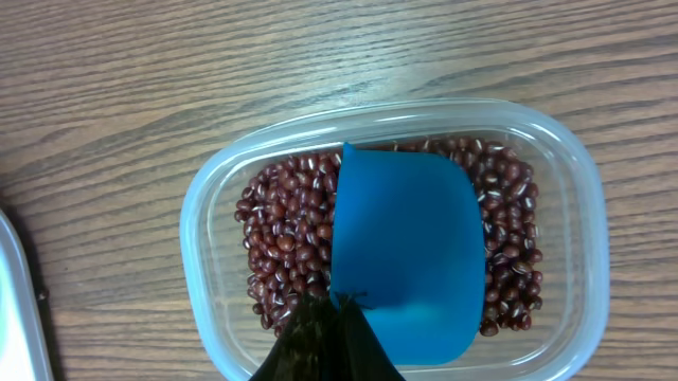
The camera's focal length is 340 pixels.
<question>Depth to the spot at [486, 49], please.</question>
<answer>17.9 cm.</answer>
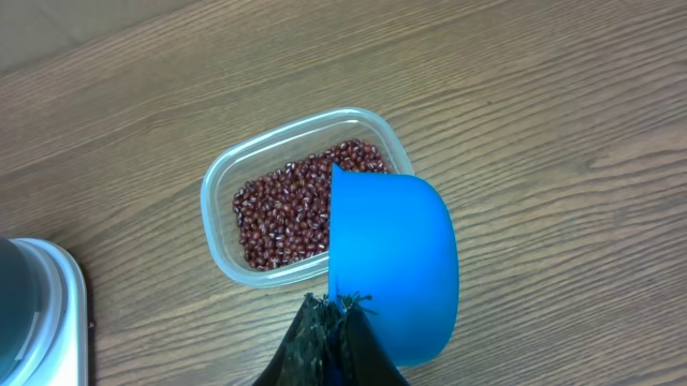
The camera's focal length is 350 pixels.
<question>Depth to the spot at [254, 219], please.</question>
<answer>28.6 cm.</answer>
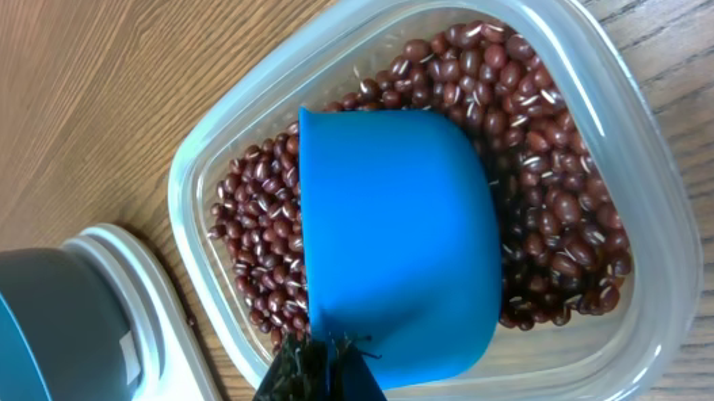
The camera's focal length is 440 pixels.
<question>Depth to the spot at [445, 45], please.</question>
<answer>12.7 cm.</answer>
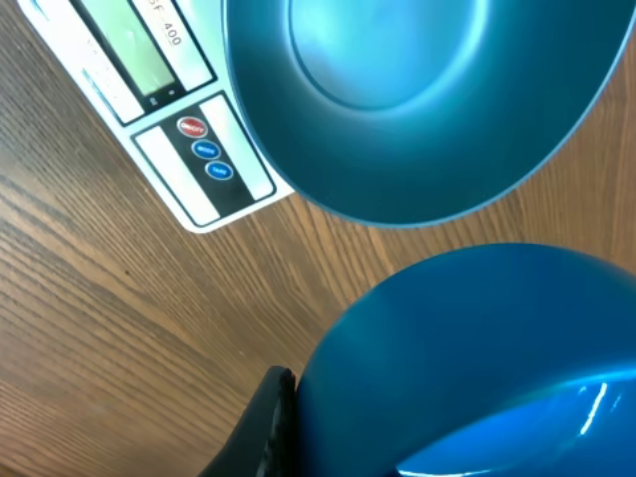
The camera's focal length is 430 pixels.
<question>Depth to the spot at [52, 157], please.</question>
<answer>23.0 cm.</answer>
